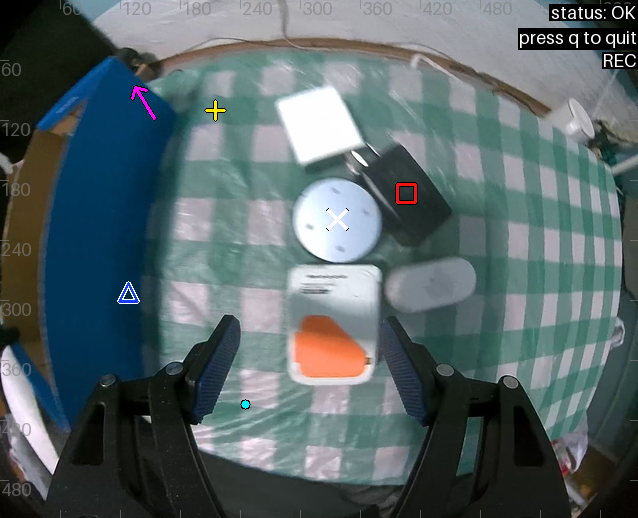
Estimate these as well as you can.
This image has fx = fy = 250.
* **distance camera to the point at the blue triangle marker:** 0.181 meters
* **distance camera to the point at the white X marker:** 0.162 meters
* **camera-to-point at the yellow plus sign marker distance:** 0.188 meters
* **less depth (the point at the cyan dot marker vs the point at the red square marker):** the point at the red square marker
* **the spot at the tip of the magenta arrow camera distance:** 0.140 meters
